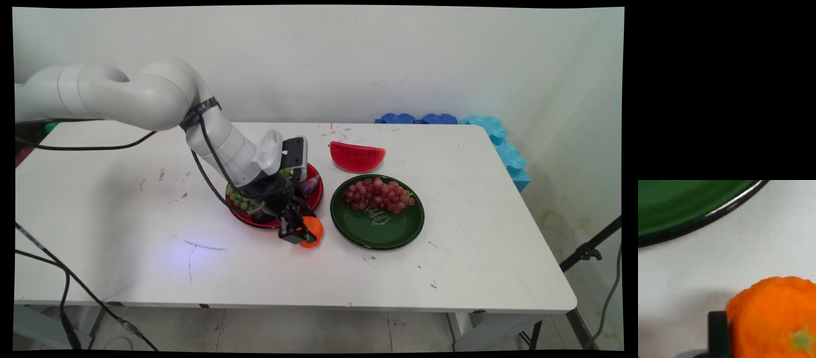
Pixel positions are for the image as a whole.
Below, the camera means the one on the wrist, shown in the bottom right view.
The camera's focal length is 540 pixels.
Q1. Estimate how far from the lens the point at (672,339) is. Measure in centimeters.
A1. 26.2 centimeters

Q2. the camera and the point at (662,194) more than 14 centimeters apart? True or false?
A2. True

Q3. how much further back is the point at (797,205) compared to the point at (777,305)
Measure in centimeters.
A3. 9.4 centimeters

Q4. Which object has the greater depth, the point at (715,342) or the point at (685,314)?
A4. The point at (685,314)

